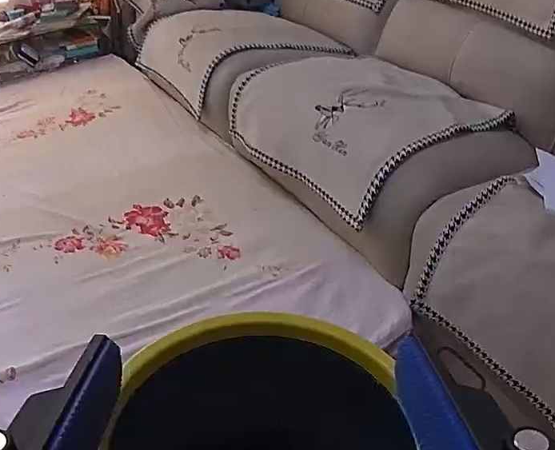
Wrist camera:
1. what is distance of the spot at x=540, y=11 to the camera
1.112 meters
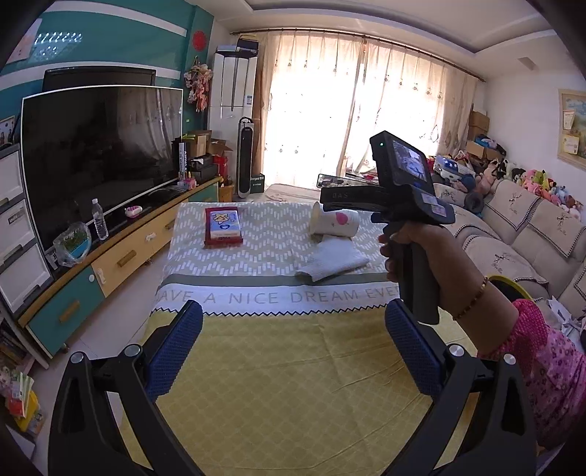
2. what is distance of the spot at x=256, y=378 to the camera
0.181 meters
